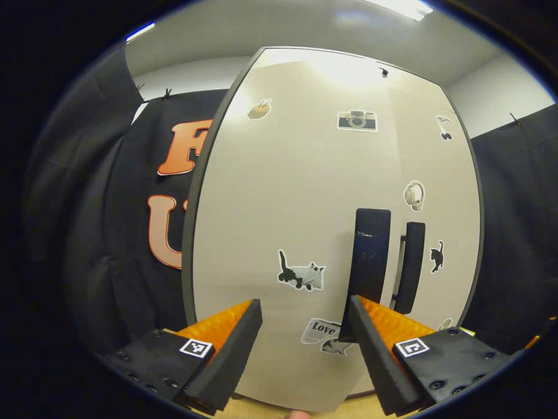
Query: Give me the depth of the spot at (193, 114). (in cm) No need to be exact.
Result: roughly 76 cm
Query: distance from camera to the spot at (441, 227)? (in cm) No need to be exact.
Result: roughly 21 cm
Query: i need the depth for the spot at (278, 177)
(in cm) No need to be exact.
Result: roughly 24 cm
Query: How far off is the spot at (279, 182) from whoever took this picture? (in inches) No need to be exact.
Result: roughly 9 in
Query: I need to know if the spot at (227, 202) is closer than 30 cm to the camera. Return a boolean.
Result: true
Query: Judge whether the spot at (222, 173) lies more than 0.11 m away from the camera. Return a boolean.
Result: true
